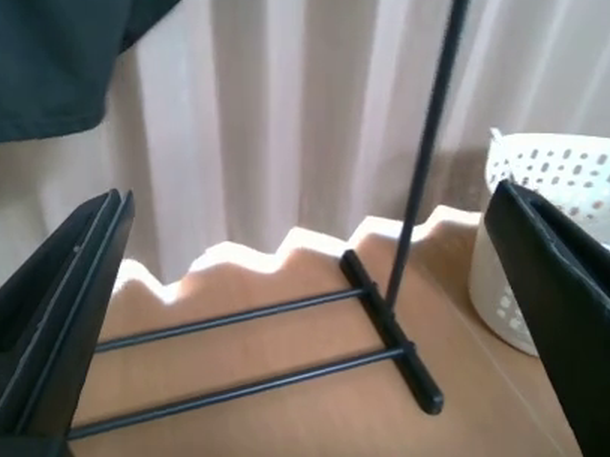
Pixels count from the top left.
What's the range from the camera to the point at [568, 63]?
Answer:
110.1 centimetres.
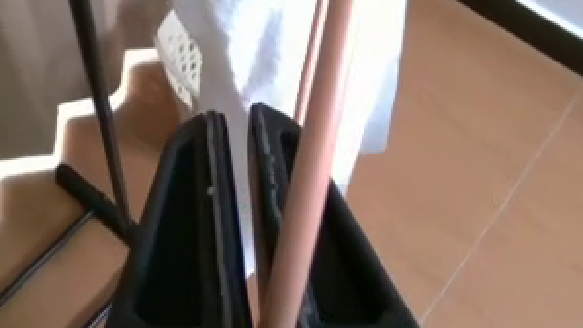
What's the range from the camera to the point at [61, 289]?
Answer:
118.8 centimetres.
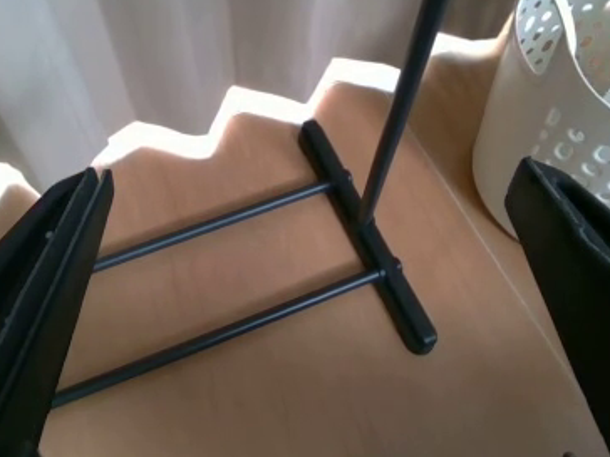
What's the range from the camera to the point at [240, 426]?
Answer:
70.9 centimetres.
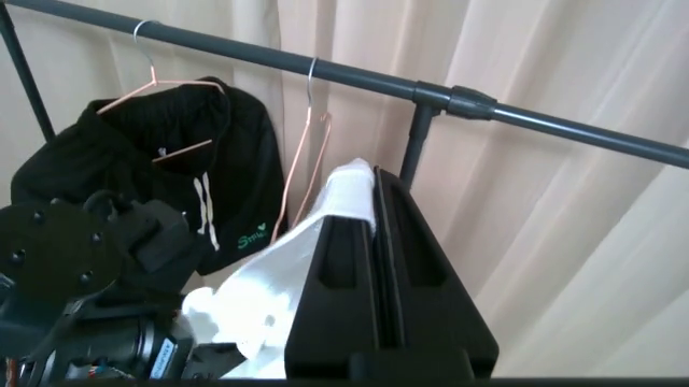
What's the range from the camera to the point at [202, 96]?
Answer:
63.4 centimetres.
